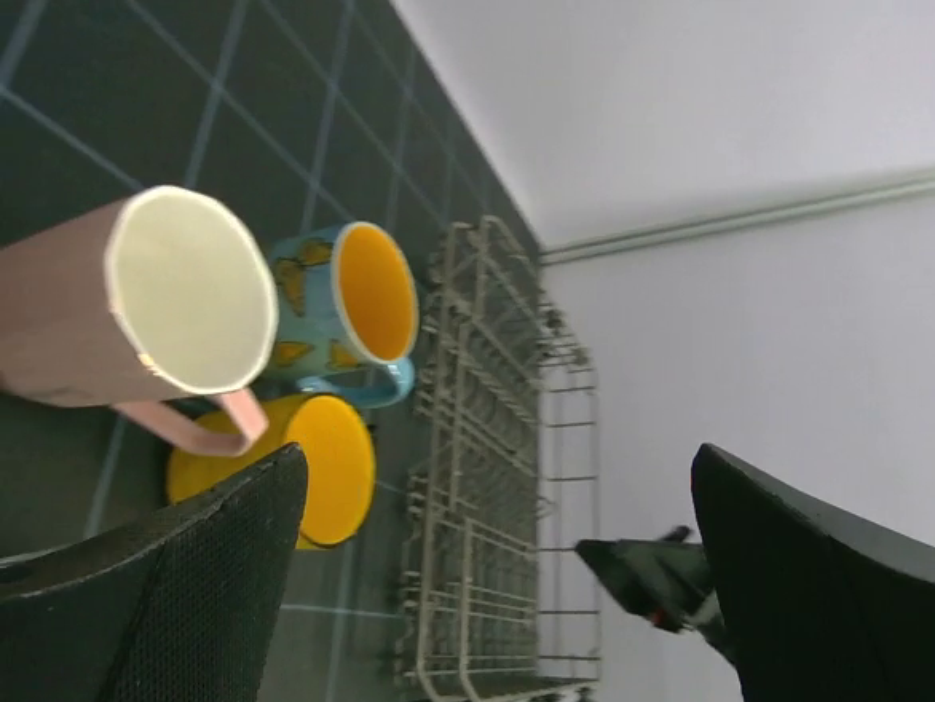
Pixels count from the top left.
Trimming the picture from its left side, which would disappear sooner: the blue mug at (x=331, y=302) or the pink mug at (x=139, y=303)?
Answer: the pink mug
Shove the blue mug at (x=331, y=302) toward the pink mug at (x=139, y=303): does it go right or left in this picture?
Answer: left
